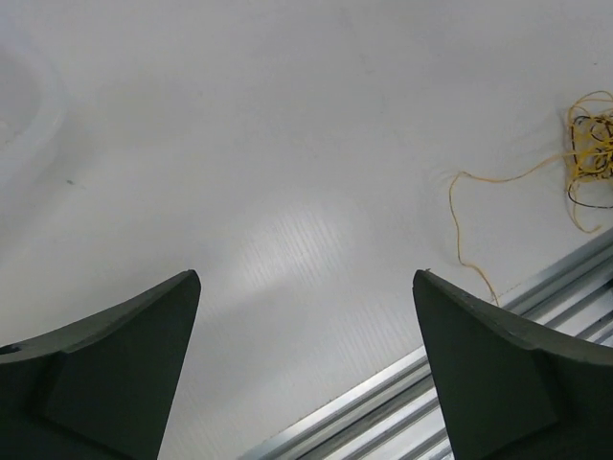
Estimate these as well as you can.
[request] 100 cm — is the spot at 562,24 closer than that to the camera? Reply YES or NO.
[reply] YES
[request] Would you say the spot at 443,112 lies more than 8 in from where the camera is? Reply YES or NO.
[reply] YES
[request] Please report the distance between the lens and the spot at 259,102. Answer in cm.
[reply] 35.2
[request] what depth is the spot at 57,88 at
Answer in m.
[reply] 0.221
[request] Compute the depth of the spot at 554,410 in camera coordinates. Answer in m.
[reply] 0.064
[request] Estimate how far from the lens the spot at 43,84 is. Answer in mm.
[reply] 219
